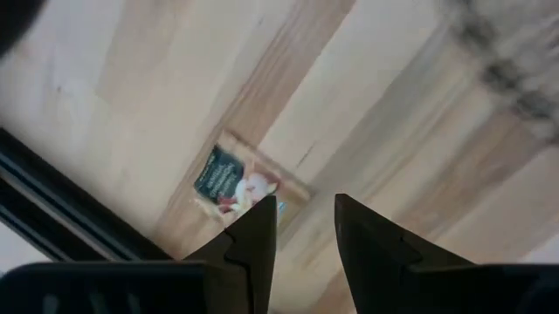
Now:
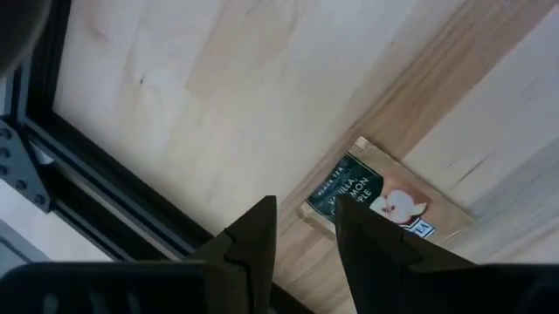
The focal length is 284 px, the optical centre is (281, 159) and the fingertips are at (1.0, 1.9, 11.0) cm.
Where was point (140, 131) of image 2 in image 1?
[60, 131]
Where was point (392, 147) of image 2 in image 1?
[249, 138]
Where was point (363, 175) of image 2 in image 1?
[229, 161]
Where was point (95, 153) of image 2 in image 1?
[20, 151]
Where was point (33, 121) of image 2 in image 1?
out of view
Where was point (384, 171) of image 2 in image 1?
[245, 157]
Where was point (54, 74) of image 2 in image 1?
out of view
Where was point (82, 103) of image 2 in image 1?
[11, 108]
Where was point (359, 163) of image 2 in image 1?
[226, 152]
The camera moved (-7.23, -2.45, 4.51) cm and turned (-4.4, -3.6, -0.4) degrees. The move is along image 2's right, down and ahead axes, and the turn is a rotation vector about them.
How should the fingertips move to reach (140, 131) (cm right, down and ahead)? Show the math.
Same point in image 1: (60, 131)
Lens distortion: small
Without the rotation = (60, 131) rotated by (4.4, 3.6, 0.4) degrees = (86, 109)
Disparity in x = 86 - 140 = -54 px
Pixels from centre = 86 - 281 = -195 px
Depth = (focal length × move right - pixels from centre × move ahead) / disparity = (284 × (-7.23) - (-195) × 4.51) / (-54) = (-2053.32 - (-879.45)) / (-54) = -1173.87 / (-54) = 21.7 cm
Right of the camera = (x - centre x) × depth / focal length = (140 - 281) × 21.7 / 284 = -10.8 cm
Down from the camera = (y - centre y) × depth / focal length = (131 - 159) × 21.7 / 284 = -2.1 cm
Offset = (right, down, depth) - fingertips = (-10.8, -2.1, 21.7) - (1.0, 1.9, 11.0) = (-11.8, -4.0, 10.7) cm
Between the fingers? no
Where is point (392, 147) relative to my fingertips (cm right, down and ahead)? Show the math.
Same point in image 1: (249, 138)
Lens distortion: small
Without the rotation = (249, 138) rotated by (4.4, 3.6, 0.4) degrees = (267, 116)
Disparity in x = 267 - 392 = -125 px
Pixels from centre = 267 - 281 = -14 px
Depth = (focal length × move right - pixels from centre × move ahead) / disparity = (284 × (-7.23) - (-14) × 4.51) / (-125) = (-2053.32 - (-63.14)) / (-125) = -1990.18 / (-125) = 15.9 cm
Right of the camera = (x - centre x) × depth / focal length = (392 - 281) × 15.9 / 284 = 6.2 cm
Down from the camera = (y - centre y) × depth / focal length = (147 - 159) × 15.9 / 284 = -0.7 cm
Offset = (right, down, depth) - fingertips = (6.2, -0.7, 15.9) - (1.0, 1.9, 11.0) = (5.2, -2.6, 4.9) cm
Between the fingers? no
